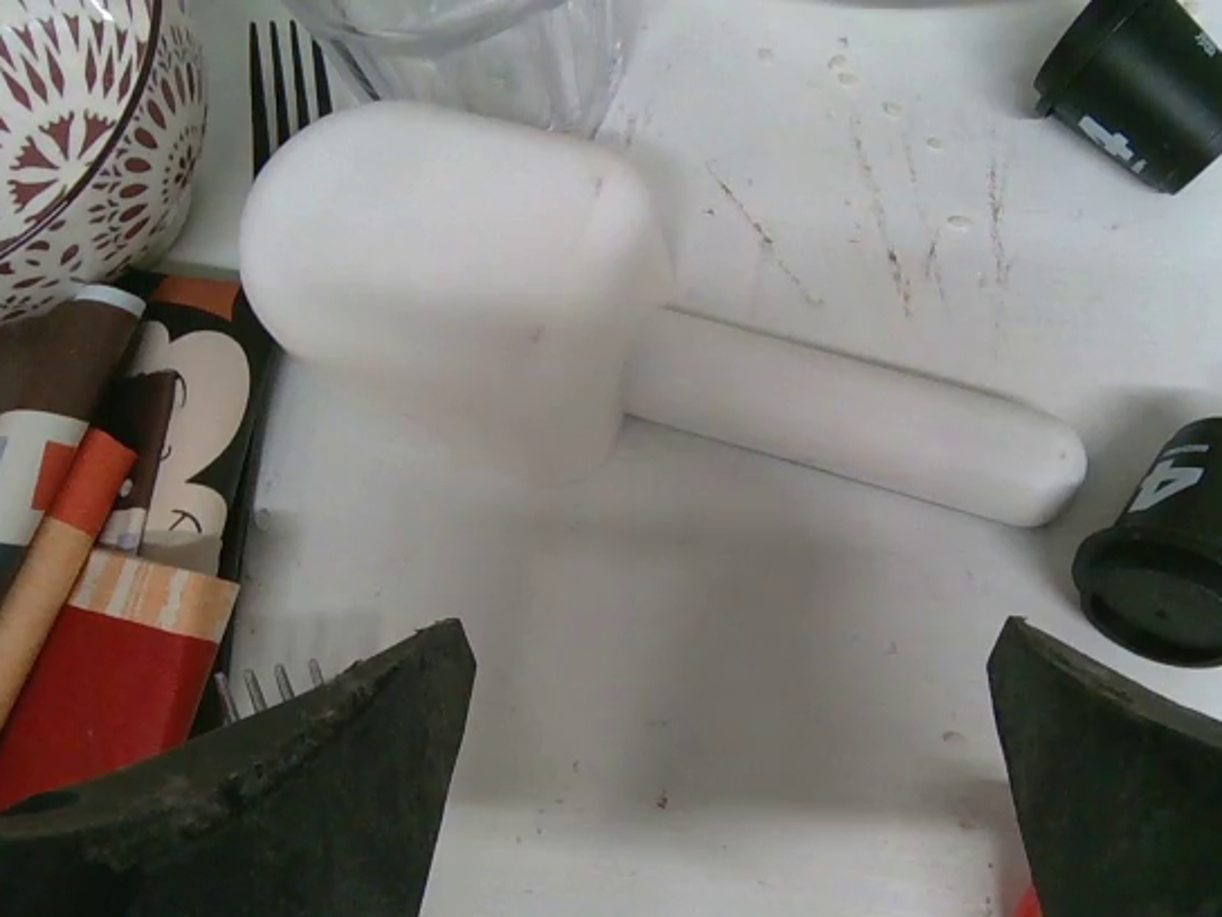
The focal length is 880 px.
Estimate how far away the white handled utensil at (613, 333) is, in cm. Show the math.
Real size ≈ 17.4 cm
Endpoints: (266, 167), (1012, 525)
Apparent size = √((1012 - 266)² + (525 - 167)²) = 827 px
Distance from the camera = focal length · real size / apparent size = 880 · 17.4 / 827 = 18.5 cm
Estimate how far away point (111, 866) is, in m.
0.06
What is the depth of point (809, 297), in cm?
21.0
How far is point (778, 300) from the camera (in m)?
0.21
